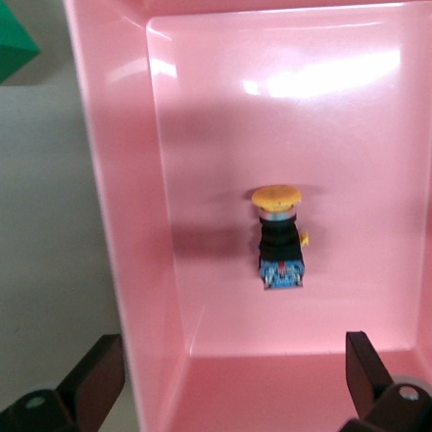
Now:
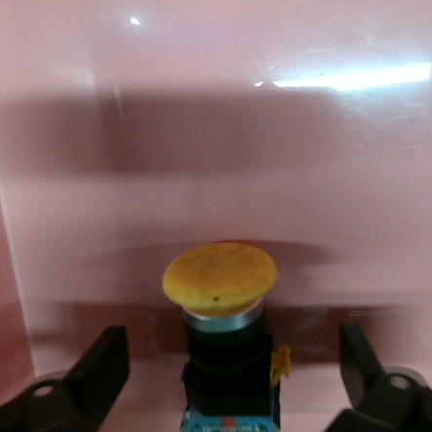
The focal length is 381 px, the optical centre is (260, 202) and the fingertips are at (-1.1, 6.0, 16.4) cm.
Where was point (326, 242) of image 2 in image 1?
[322, 183]
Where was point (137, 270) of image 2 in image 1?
[231, 203]
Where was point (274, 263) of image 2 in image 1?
[300, 193]
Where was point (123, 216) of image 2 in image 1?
[225, 173]
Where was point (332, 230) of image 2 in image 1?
[325, 177]
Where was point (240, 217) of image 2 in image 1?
[283, 172]
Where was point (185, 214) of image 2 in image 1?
[256, 171]
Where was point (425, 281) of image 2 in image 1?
[368, 201]
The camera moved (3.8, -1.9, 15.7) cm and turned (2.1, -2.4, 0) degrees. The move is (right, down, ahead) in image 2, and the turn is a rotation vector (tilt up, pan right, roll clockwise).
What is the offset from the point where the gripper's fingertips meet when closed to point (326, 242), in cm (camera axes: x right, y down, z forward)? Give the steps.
In image 1: (322, 183)
Lens distortion: small
Without the rotation = (322, 183) rotated by (-2.1, 2.4, 0) degrees = (338, 197)
Parallax in y = 197 - 242 = -45 px
Pixels from centre = 197 - 202 = -5 px
Depth = (focal length · move down - pixels from centre · move ahead) / parallax = (381 · (-1.9) - (-5) · 15.7) / (-45) = (-723.9 - (-78.5)) / (-45) = -645.4 / (-45) = 14.3 cm
Right of the camera = (x - centre x) · depth / focal length = (326 - 260) · 14.3 / 381 = 2.5 cm
Down from the camera = (y - centre y) · depth / focal length = (242 - 202) · 14.3 / 381 = 1.5 cm
From the fingertips = (right, down, depth) - fingertips = (2.5, 1.5, 14.3) - (-1.1, 6.0, 16.4) = (3.6, -4.5, -2.1) cm
Between the fingers? no
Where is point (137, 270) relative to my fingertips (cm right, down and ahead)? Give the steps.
In image 1: (231, 203)
Lens distortion: small
Without the rotation = (231, 203) rotated by (-2.1, 2.4, 0) degrees = (247, 217)
Parallax in x = 247 - 137 = 110 px
Pixels from centre = 247 - 260 = -13 px
Depth = (focal length · move right - pixels from centre · move ahead) / parallax = (381 · 3.8 - (-13) · 15.7) / 110 = (1447.8 - (-204.1)) / 110 = 1651.9 / 110 = 15.0 cm
Right of the camera = (x - centre x) · depth / focal length = (137 - 260) · 15.0 / 381 = -4.8 cm
Down from the camera = (y - centre y) · depth / focal length = (270 - 202) · 15.0 / 381 = 2.7 cm
From the fingertips = (right, down, depth) - fingertips = (-4.8, 2.7, 15.0) - (-1.1, 6.0, 16.4) = (-3.7, -3.3, -1.4) cm
Between the fingers? no
